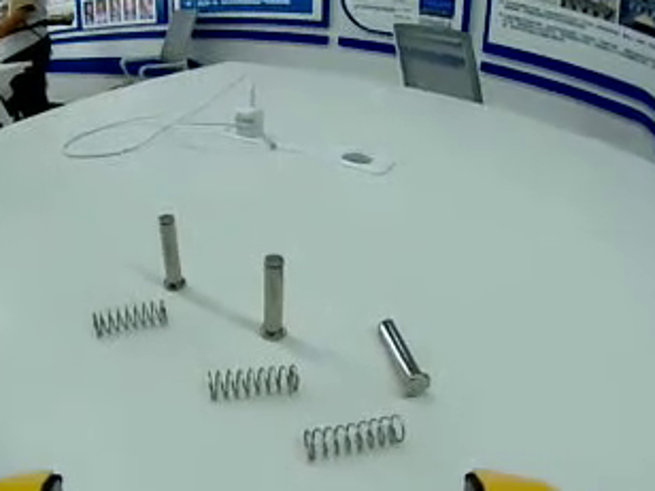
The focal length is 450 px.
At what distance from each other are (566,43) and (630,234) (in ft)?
5.617

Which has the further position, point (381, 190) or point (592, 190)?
point (592, 190)

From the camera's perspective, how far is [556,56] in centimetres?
178.4

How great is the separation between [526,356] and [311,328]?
0.155m

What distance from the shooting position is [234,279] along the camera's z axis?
1.105ft

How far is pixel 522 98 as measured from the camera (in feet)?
6.465

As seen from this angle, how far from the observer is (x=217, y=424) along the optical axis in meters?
0.221

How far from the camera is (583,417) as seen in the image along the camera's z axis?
0.241m

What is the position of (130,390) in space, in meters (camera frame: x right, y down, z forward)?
(-0.113, 0.084, 0.232)

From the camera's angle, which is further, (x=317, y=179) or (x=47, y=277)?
(x=317, y=179)

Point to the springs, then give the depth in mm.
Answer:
(254,377), 247 mm

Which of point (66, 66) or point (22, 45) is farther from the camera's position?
point (66, 66)

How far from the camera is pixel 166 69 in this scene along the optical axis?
2.626 meters

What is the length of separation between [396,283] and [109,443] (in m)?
0.239

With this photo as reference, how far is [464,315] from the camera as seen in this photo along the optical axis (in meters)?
0.322

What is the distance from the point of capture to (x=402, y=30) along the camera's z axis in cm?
137.6

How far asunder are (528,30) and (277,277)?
210.0 centimetres

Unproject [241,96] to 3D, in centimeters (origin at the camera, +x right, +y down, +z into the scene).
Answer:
(-17.0, -30.7, 87.1)
